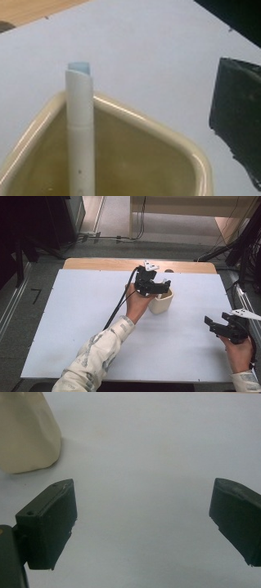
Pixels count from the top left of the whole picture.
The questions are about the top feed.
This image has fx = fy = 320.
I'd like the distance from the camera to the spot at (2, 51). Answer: 297 mm
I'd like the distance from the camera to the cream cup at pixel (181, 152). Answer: 158 mm
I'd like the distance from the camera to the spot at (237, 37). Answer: 427 mm
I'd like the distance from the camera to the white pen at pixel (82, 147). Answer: 151 mm
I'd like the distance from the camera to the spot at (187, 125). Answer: 314 mm
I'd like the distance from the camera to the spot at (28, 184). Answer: 158 mm
